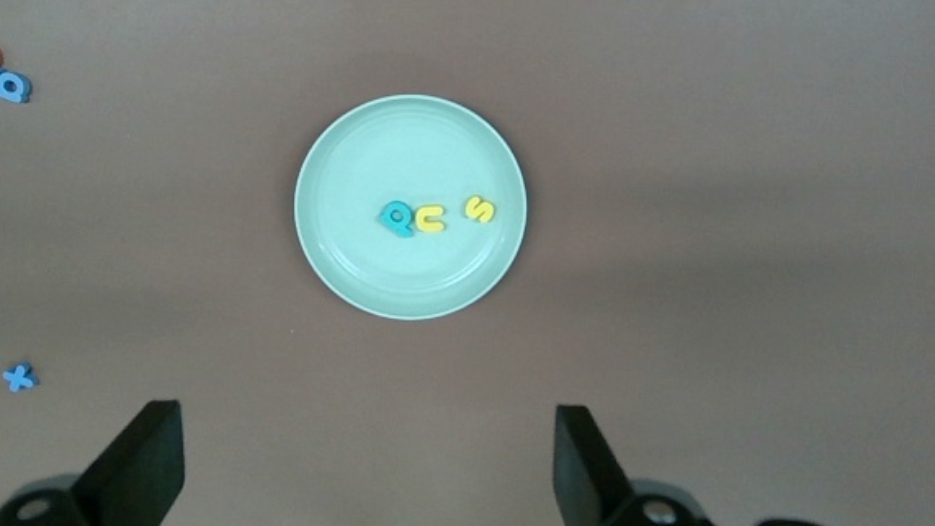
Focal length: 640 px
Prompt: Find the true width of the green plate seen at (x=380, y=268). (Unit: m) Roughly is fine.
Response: 0.20m or so.

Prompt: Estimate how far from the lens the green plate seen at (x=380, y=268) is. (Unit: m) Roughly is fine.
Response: I'd say 0.57m.

